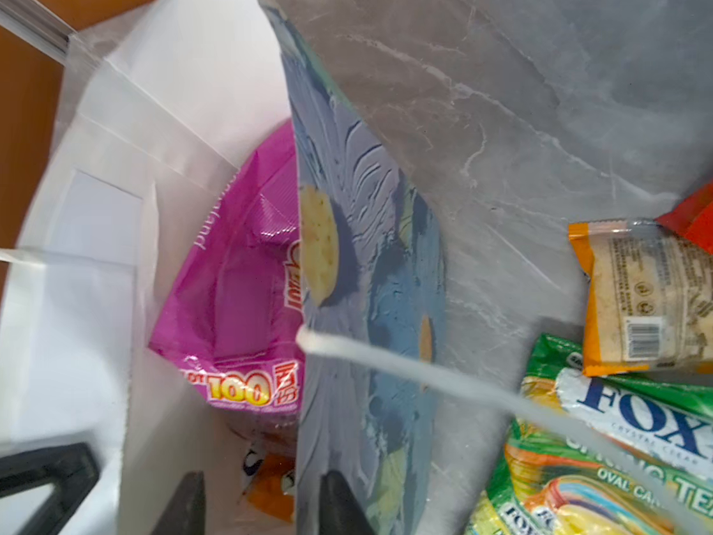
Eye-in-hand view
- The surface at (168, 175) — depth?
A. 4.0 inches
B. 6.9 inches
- B. 6.9 inches
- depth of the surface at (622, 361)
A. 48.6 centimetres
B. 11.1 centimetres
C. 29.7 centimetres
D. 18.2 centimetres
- C. 29.7 centimetres
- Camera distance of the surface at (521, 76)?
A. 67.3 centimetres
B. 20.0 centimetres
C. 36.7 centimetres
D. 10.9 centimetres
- C. 36.7 centimetres
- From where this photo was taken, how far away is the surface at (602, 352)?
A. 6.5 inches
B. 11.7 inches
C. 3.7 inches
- B. 11.7 inches
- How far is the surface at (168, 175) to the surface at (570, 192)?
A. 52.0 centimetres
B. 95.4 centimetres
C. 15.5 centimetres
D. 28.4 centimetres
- D. 28.4 centimetres
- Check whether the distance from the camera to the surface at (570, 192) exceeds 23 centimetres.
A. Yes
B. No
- A. Yes
